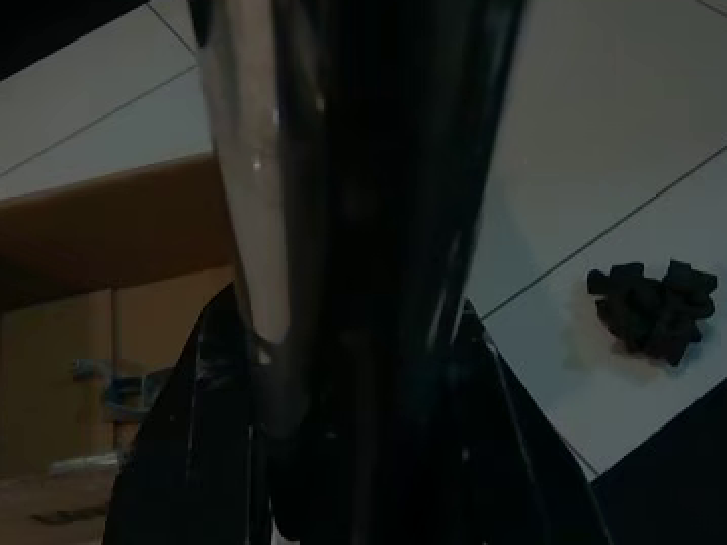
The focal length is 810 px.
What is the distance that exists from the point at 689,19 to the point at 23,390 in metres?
0.862

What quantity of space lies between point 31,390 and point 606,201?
622mm

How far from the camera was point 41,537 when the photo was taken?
2.304 feet

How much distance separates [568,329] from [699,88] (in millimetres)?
340

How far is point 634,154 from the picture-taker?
88.4cm

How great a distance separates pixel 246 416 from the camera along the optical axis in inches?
2.75

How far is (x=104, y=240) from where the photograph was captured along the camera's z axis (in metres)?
0.795

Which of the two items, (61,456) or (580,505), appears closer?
(580,505)

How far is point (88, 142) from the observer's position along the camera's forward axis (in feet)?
3.227

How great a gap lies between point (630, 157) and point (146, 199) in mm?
511

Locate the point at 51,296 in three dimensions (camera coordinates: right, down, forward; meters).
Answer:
(-0.342, 0.027, 0.849)

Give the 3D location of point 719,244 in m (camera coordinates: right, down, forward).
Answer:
(0.340, -0.030, 0.817)

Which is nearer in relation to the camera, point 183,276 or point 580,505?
point 580,505

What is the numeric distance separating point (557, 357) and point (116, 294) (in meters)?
0.453

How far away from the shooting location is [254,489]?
0.066 meters

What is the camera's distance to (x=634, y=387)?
0.752 meters

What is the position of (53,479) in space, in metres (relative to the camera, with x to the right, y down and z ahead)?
(-0.239, 0.159, 0.607)

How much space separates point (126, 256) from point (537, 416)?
792mm

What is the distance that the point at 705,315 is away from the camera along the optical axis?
73.5cm

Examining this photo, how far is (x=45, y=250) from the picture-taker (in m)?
0.788
